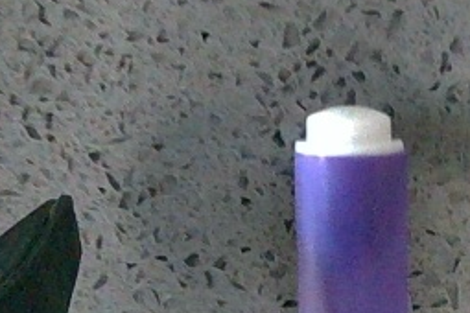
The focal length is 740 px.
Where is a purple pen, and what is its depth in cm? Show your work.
Pixel: (349, 161)
Opposite edges: (299, 307), (408, 305)
Span in the image = sqrt((408 - 299)^2 + (307 - 305)^2) = 109 px
Physical span: about 1.5 cm
Depth = focal length * physical span / span in the image = 740 * 1.5 / 109 = 10.2 cm
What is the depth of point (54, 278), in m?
0.091
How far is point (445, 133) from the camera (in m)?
0.110
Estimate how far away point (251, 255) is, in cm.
11.2
